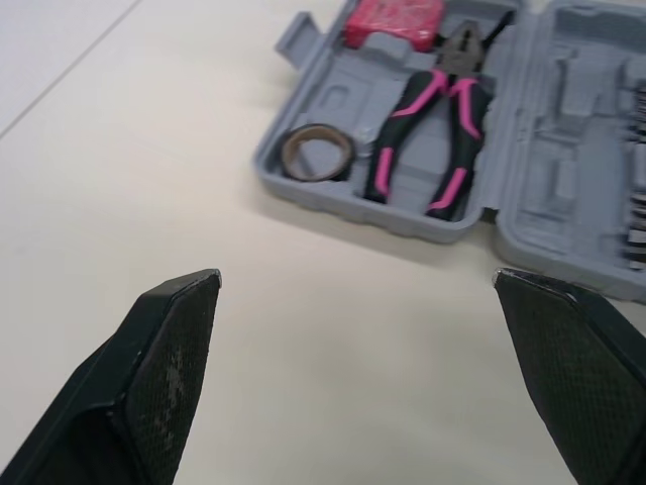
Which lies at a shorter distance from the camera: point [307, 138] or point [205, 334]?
point [205, 334]
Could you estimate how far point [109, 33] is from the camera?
Around 0.329 meters.
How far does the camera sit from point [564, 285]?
Somewhere near 0.078 meters.
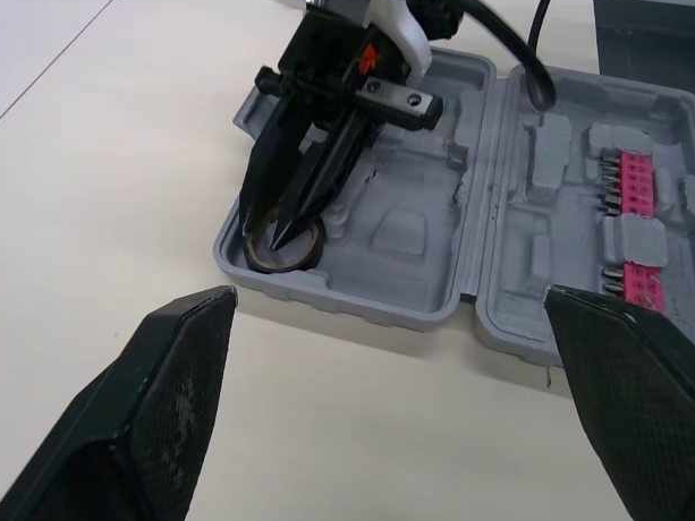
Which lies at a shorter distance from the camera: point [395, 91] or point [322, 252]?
point [395, 91]
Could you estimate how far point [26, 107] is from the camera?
Around 0.314 meters.
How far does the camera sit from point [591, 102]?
Somewhere near 0.280 meters.
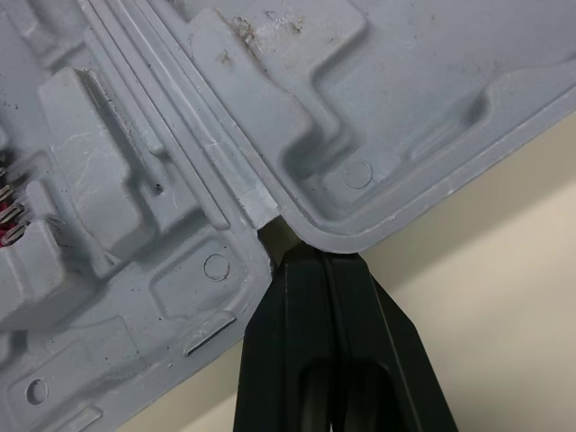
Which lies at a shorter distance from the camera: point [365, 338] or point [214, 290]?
point [365, 338]
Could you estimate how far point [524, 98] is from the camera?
Around 0.074 meters.
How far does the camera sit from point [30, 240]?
Somewhere near 0.098 meters.
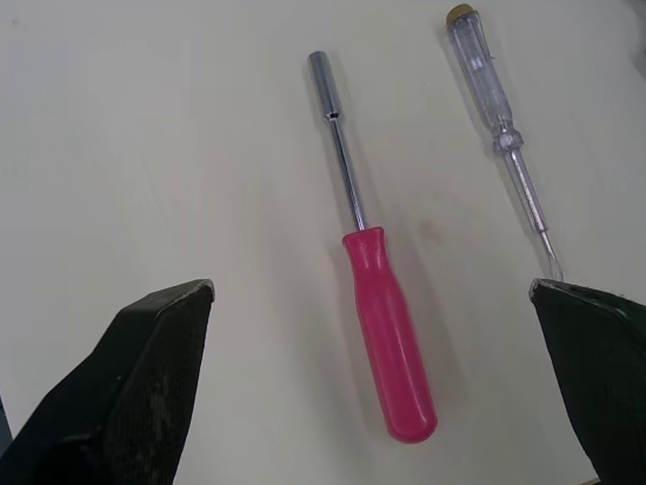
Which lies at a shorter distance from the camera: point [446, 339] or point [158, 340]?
point [158, 340]
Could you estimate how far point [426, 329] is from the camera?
Around 0.207 meters.
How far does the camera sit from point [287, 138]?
Somewhere near 0.232 meters.
